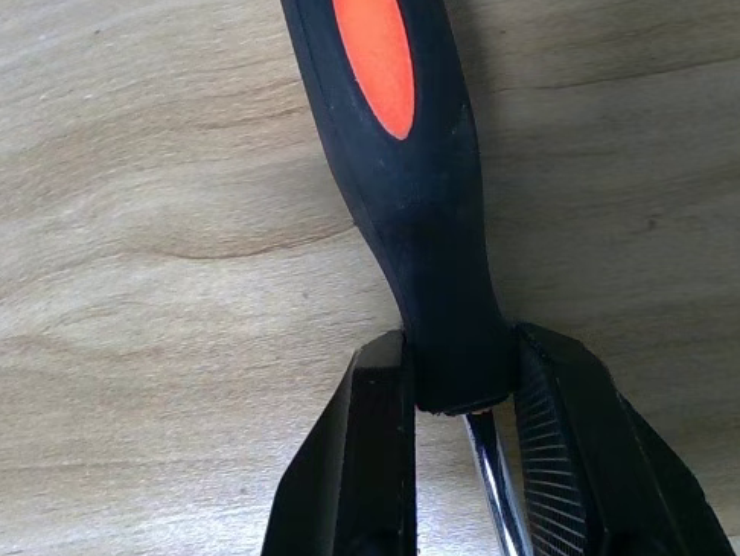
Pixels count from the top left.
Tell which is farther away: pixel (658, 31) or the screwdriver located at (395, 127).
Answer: pixel (658, 31)
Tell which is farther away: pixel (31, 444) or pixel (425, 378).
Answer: pixel (31, 444)
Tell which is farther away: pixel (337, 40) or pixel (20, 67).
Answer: pixel (20, 67)
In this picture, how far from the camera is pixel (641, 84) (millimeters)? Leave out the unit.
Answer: 105
